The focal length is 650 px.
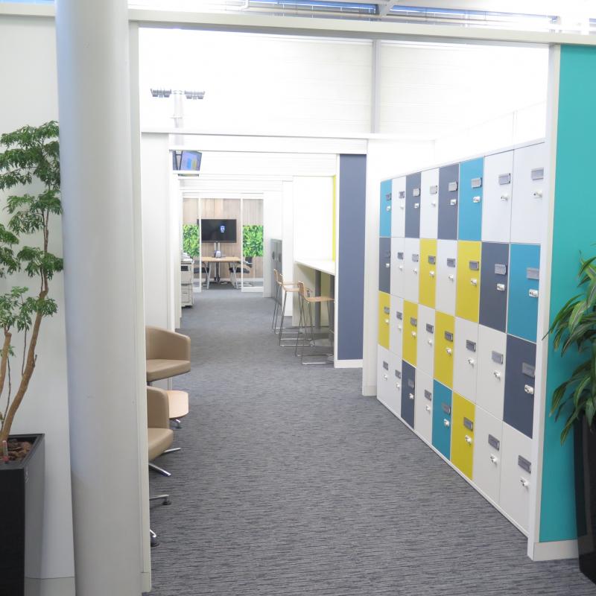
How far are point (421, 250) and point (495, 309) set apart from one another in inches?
46.1

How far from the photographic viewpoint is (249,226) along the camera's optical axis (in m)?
14.8

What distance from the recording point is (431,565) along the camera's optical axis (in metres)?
2.89

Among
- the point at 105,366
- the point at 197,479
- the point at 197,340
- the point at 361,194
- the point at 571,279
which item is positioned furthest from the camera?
the point at 197,340

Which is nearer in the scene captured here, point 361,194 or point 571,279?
point 571,279

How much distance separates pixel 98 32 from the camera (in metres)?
2.20

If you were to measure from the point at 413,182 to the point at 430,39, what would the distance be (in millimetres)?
1931

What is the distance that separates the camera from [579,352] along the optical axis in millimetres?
2867

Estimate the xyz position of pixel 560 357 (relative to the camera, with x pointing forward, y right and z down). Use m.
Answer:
(2.87, 1.16, 0.26)

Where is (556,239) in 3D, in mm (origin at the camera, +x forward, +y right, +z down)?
(2814, 1118, -253)

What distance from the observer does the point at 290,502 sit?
3.55m

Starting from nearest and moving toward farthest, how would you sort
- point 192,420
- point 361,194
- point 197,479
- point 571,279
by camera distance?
point 571,279, point 197,479, point 192,420, point 361,194

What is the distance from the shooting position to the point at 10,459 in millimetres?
2326

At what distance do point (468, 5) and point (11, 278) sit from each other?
296 inches

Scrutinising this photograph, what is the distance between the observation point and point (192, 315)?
10.7 m

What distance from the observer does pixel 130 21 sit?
2.49m

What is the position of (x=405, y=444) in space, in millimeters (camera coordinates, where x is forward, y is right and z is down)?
(4508, 747, 1015)

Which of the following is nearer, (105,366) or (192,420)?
(105,366)

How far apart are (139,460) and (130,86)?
1493 mm

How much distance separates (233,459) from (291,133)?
9.57 feet

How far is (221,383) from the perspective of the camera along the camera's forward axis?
6.21 meters

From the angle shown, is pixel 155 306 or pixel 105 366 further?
pixel 155 306

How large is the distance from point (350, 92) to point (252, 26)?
7084 mm
